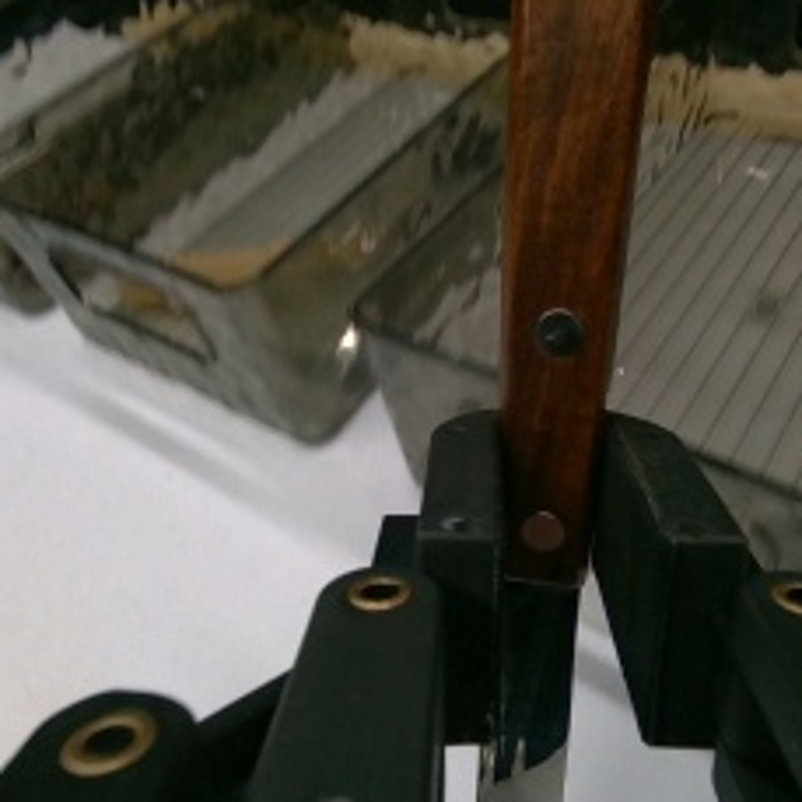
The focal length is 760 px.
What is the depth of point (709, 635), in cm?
7.3
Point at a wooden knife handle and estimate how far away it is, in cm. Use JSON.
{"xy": [579, 36], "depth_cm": 7.5}
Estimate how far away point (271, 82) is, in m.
0.413
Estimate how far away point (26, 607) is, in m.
0.253
